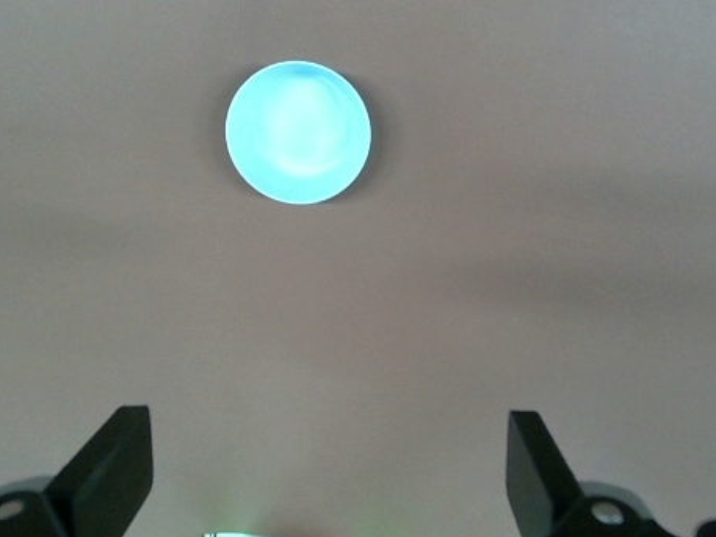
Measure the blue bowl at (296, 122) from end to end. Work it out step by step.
Physical size ≈ 12.2 cm
Opposite edges: (226, 133), (370, 133)
Size in the image = 370 - 226 = 144 px
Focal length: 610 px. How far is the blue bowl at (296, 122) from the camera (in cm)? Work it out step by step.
Depth = focal length · physical size / size in the image = 610 · 12.2 / 144 = 51.7 cm
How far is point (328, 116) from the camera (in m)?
0.54
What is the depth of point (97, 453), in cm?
12.5
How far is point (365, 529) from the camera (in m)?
0.67
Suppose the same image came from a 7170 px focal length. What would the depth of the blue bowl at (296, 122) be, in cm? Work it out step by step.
Depth = focal length · physical size / size in the image = 7170 · 12.2 / 144 = 607.5 cm
